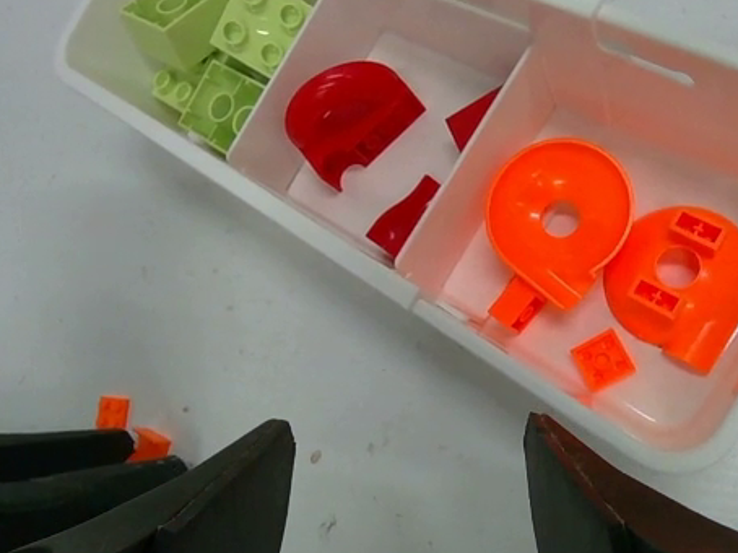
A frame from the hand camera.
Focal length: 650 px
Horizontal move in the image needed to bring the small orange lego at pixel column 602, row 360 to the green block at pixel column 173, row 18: left.
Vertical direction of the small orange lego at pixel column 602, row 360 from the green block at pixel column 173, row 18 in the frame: down
